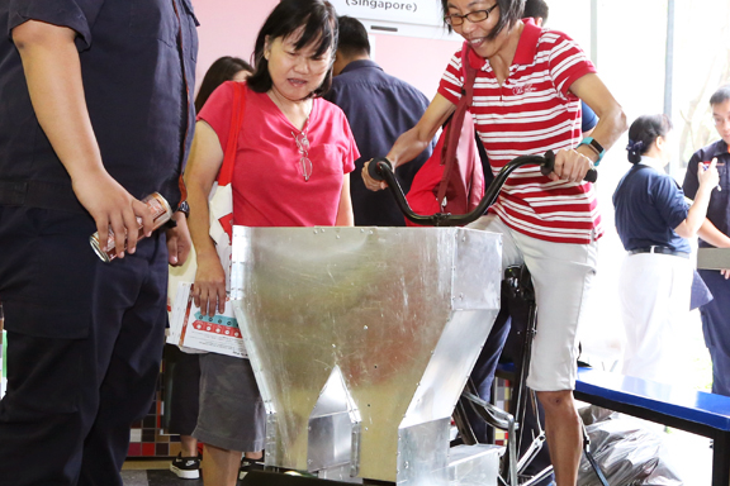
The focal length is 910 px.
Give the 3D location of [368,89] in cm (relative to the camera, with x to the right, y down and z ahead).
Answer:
(1, -47, 282)

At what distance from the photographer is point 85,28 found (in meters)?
1.60

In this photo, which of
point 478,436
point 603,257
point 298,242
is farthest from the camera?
point 603,257

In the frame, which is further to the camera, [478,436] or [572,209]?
[478,436]

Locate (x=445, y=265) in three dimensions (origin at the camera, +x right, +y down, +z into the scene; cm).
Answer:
(12, 3, 135)

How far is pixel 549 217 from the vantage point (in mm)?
2116

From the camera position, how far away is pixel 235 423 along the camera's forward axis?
2218 mm

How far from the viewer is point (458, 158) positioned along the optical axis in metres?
2.36

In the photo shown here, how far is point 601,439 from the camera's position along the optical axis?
317 cm

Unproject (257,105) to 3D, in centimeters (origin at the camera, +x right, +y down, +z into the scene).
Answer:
(-25, -32, 218)

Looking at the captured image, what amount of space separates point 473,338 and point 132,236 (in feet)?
2.04

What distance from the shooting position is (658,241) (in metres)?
3.94

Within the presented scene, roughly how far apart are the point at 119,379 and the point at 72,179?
17.7 inches

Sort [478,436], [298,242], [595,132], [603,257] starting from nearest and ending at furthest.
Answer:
1. [298,242]
2. [595,132]
3. [478,436]
4. [603,257]

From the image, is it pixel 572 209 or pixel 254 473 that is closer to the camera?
pixel 254 473

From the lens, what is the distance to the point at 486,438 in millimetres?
2650

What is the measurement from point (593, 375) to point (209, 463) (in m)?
1.31

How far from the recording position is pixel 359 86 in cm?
282

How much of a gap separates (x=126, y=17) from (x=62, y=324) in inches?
22.0

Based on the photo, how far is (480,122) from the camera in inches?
86.6

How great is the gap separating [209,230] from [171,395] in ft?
2.33

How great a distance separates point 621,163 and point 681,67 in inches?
163

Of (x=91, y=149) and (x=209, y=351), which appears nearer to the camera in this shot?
(x=91, y=149)
